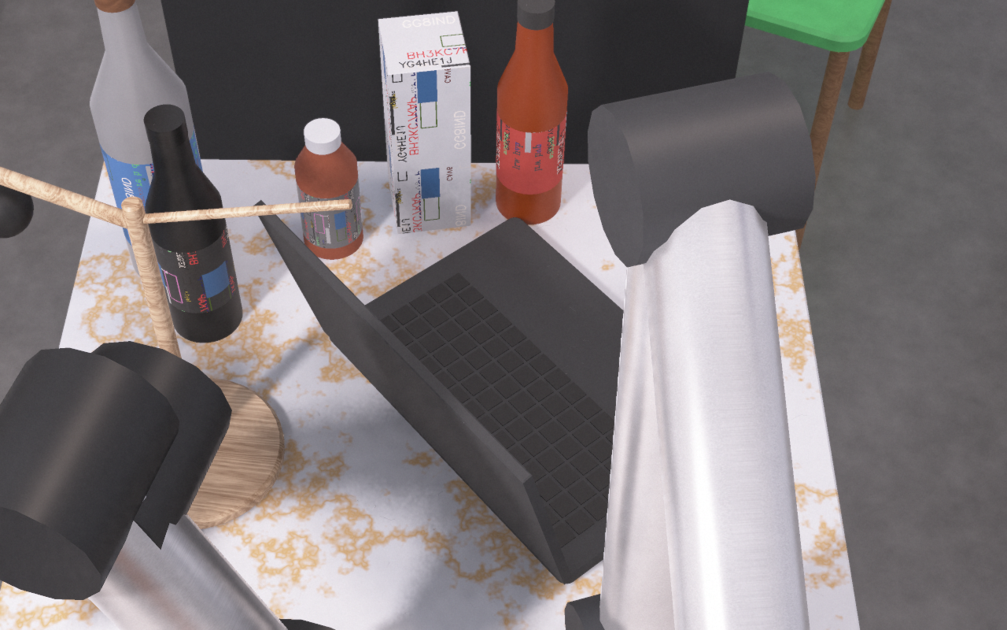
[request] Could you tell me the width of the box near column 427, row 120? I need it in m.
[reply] 0.07 meters.
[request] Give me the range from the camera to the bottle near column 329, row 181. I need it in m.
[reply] 1.25 meters.
